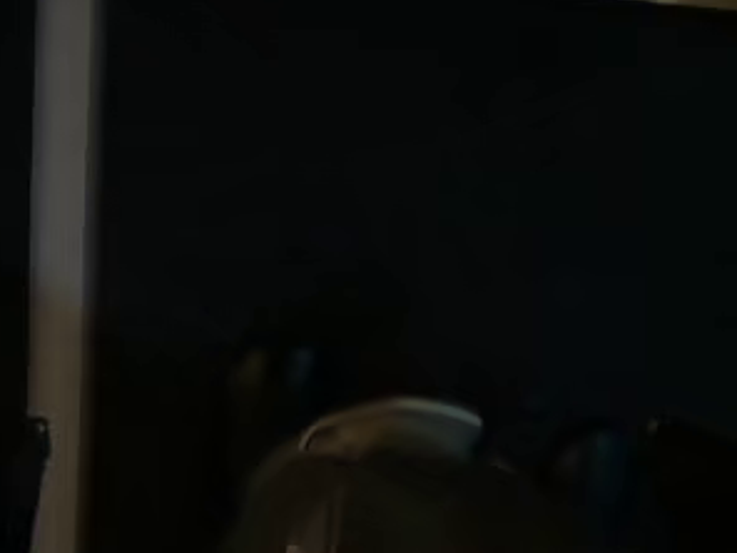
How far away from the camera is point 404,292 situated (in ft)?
1.998

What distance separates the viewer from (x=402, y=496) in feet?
0.781

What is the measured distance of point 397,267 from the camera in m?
0.608

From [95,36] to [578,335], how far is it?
1.101 feet

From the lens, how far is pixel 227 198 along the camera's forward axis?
58.3 centimetres

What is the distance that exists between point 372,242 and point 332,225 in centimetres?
2.6

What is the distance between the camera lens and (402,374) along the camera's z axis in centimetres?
60.9

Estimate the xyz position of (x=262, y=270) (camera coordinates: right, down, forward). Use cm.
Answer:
(-6.1, -0.3, 58.8)

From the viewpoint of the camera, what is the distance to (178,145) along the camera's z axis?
575 mm

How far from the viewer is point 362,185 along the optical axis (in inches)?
23.68

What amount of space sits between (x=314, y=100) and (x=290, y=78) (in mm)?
19

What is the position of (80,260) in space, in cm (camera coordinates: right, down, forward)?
(-16.2, -0.9, 56.5)

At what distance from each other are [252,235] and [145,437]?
0.131 meters

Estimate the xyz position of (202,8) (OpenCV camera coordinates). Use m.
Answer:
(-0.093, -0.150, 0.575)

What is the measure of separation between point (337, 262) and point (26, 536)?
493mm

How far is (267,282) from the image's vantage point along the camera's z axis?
589 millimetres

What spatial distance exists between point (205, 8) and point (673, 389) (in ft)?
1.205

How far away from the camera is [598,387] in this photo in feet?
2.099
